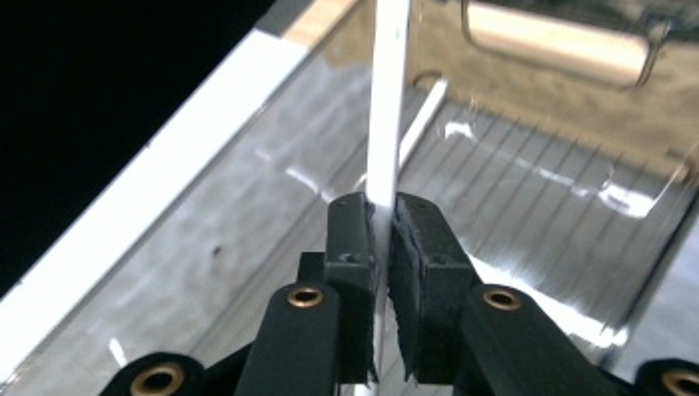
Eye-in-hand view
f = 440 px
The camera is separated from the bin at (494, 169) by twenty-two centimetres.
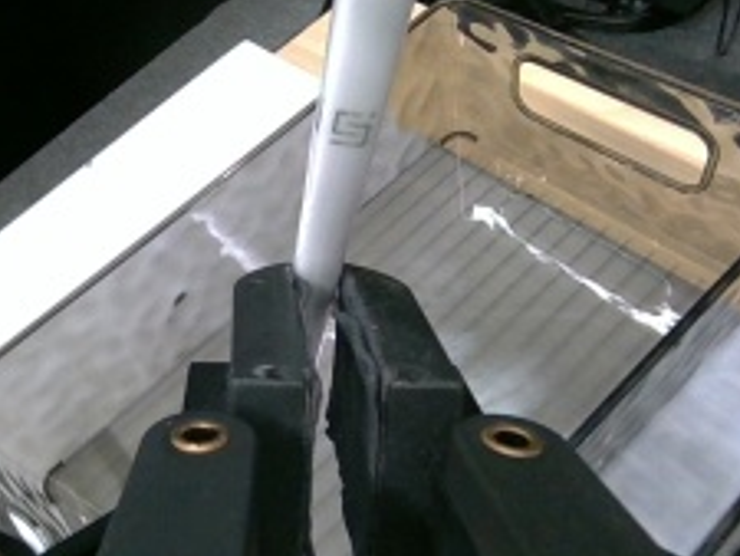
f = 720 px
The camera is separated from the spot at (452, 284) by thirty-one centimetres.
